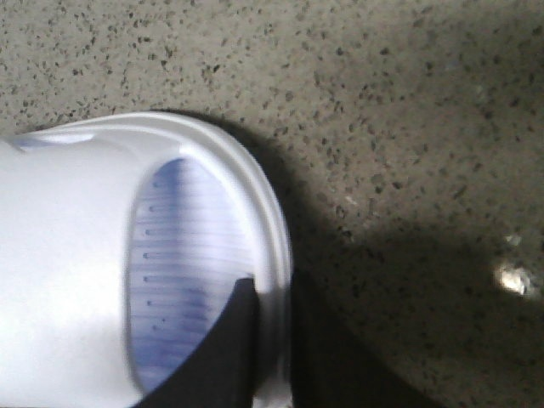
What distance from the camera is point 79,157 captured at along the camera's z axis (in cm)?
12.6

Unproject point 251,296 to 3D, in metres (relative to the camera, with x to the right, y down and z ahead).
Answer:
(-0.006, 0.025, 0.104)

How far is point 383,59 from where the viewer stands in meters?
0.130

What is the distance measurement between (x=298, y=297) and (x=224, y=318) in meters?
0.020

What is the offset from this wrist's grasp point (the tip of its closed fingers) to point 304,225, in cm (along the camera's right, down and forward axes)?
(0.9, -2.2, 2.2)

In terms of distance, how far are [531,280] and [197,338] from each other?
9.1 cm

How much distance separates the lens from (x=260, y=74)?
0.477 ft

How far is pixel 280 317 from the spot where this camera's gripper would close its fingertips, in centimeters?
1.1

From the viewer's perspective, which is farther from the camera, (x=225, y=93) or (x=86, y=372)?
(x=225, y=93)

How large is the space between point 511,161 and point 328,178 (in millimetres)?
52

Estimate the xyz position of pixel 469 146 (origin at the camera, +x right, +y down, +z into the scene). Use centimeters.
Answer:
(5.6, -1.4, 12.1)

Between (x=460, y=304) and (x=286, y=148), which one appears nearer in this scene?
(x=460, y=304)

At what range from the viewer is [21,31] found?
7.46 inches

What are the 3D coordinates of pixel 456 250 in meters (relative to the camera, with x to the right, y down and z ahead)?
(0.053, 0.016, 0.122)

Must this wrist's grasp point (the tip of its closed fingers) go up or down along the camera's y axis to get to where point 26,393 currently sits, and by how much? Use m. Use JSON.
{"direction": "down", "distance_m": 0.026}

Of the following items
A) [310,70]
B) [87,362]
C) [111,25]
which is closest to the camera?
[87,362]

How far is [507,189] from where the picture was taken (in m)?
0.117

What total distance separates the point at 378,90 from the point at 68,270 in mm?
105

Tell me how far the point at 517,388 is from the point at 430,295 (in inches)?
1.28

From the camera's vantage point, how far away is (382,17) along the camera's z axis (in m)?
0.130

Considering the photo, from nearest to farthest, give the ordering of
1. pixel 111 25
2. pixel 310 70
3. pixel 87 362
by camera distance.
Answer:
pixel 87 362, pixel 310 70, pixel 111 25

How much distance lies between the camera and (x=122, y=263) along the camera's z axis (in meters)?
0.112

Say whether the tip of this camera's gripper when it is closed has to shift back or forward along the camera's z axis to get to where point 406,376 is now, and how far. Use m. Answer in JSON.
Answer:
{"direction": "back", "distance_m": 0.049}

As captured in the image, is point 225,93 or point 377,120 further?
point 225,93

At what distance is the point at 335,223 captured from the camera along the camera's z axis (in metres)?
0.135

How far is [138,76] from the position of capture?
0.165 m

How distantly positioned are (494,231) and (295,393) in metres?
0.070
